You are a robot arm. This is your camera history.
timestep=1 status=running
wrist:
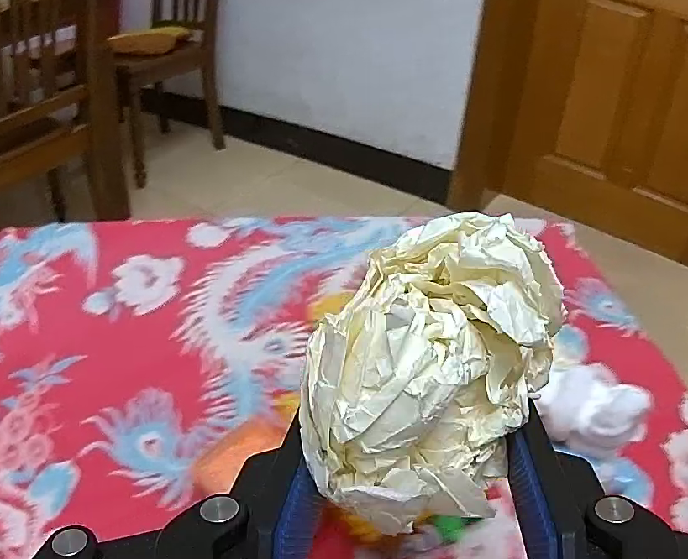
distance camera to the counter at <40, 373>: 30.5 centimeters.
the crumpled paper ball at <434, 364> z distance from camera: 9.3 centimeters.
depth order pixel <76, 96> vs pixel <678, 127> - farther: Pixel <678, 127>.
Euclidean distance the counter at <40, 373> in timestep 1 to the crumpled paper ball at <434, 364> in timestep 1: 31.2 centimeters.
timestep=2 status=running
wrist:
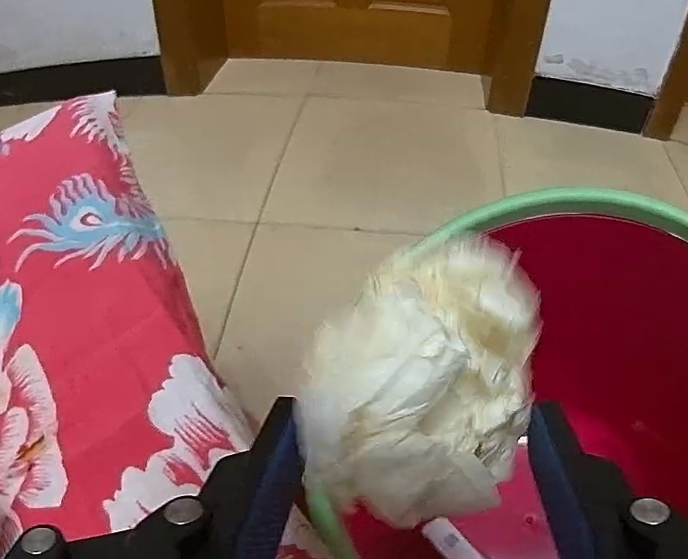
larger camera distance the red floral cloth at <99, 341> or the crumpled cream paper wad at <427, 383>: The red floral cloth.
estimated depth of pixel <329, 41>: 139.5 centimeters.
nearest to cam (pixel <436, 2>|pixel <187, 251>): Pixel <187, 251>.
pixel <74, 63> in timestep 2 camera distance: 130.5 centimeters.
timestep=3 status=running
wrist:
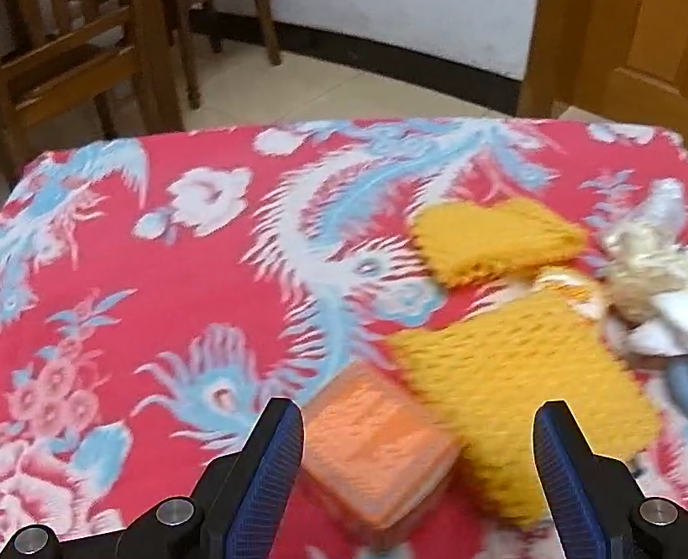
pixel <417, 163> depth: 35.6 centimeters.
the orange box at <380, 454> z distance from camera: 16.2 centimeters.
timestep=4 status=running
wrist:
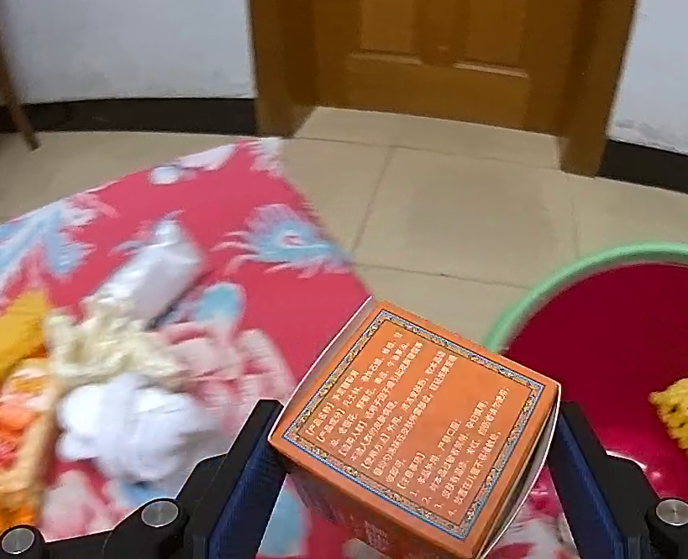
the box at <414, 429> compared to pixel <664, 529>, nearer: Pixel <664, 529>.
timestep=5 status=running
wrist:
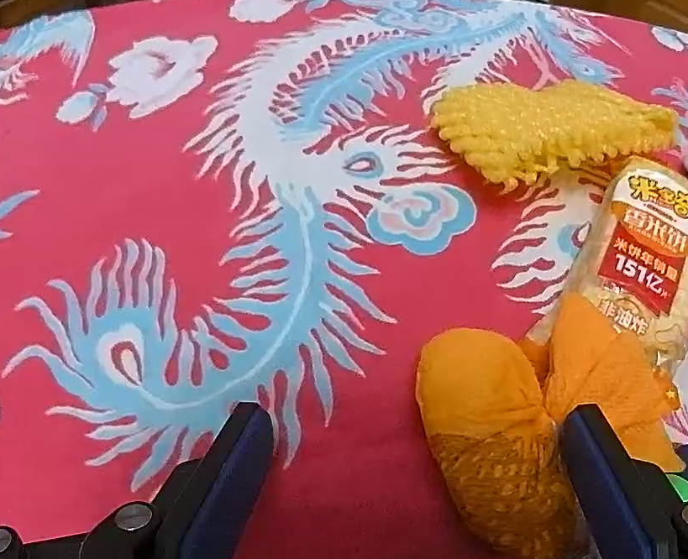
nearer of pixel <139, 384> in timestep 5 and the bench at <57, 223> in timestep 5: Pixel <139, 384> in timestep 5.
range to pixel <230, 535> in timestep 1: 7.5 centimeters.
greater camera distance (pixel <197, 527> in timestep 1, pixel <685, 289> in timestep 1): Pixel <685, 289> in timestep 1.
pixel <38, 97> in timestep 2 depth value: 140.1 centimeters.
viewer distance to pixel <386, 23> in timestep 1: 145.3 centimeters.
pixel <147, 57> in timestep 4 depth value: 143.1 centimeters.
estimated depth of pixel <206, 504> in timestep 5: 8.2 centimeters.
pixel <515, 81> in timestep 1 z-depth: 145.1 centimeters.
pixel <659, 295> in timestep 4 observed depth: 32.6 centimeters.
